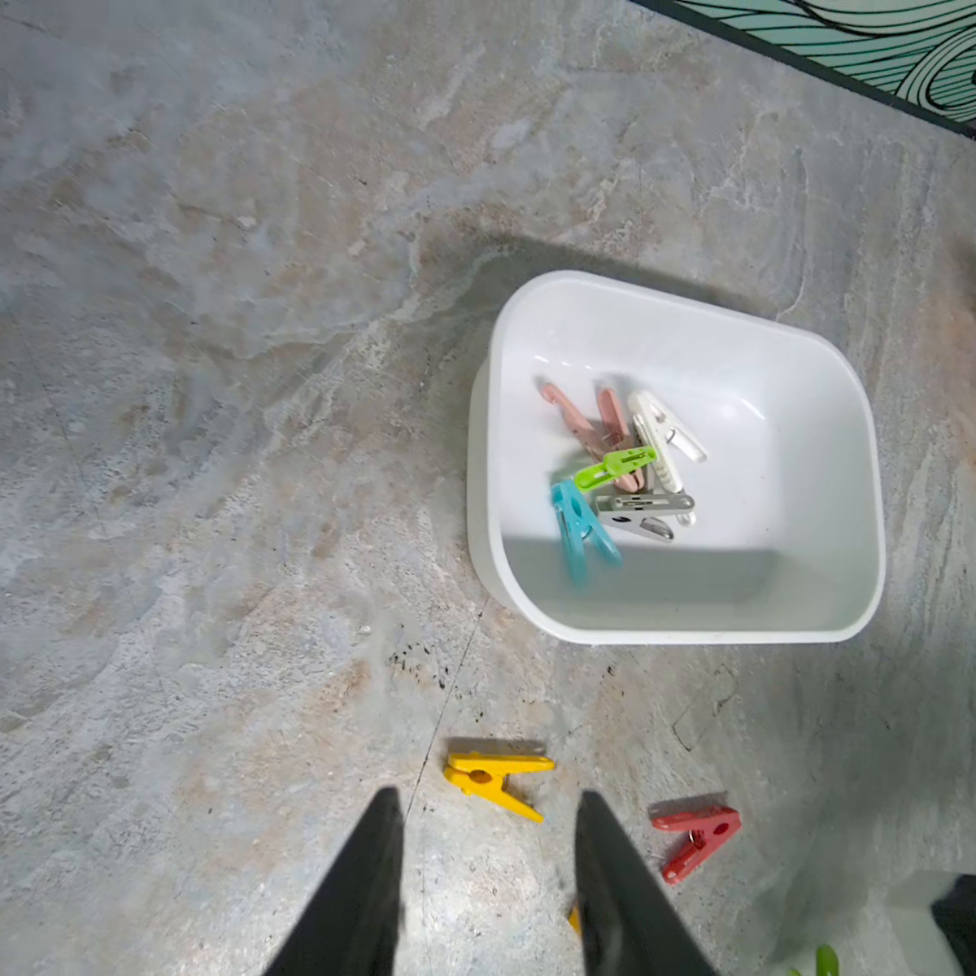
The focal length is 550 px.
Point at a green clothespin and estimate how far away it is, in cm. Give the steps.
Pixel: (620, 462)
Edges: (573, 482), (652, 448)
Apparent size = sqrt((652 - 573)^2 + (482 - 448)^2) = 86 px
Actual size: about 5.0 cm
Depth = focal length * actual size / apparent size = 550 * 5.0 / 86 = 32.0 cm
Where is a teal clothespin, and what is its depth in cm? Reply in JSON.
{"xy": [577, 520], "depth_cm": 30.8}
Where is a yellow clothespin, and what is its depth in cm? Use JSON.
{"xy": [474, 770], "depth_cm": 27.4}
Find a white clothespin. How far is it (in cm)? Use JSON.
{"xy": [664, 432], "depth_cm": 32.4}
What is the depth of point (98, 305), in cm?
24.8
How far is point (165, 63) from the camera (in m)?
0.275
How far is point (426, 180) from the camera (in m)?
0.319
